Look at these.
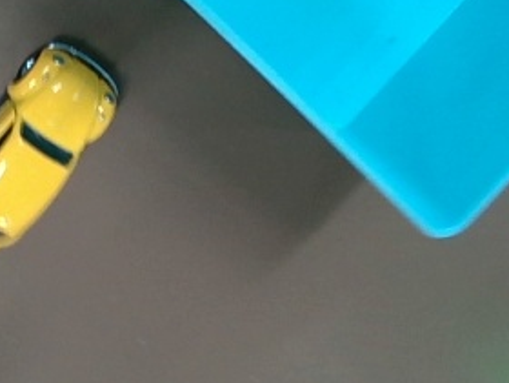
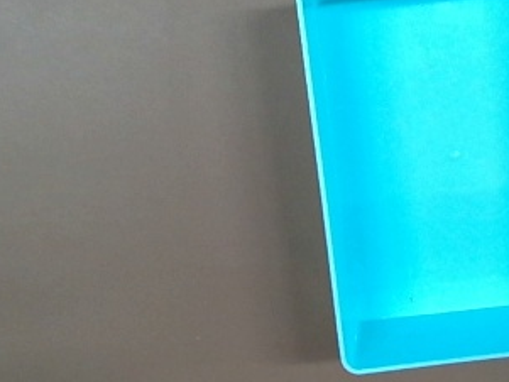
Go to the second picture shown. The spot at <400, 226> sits 23.9 inches from the camera.
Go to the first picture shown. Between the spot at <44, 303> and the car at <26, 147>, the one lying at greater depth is the spot at <44, 303>.
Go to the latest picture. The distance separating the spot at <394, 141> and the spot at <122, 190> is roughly 10.2 inches.
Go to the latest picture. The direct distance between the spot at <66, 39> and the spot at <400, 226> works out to 13.7 inches.
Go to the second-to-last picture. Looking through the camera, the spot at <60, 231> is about 14.5 inches away.
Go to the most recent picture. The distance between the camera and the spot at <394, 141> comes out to 23.5 inches.
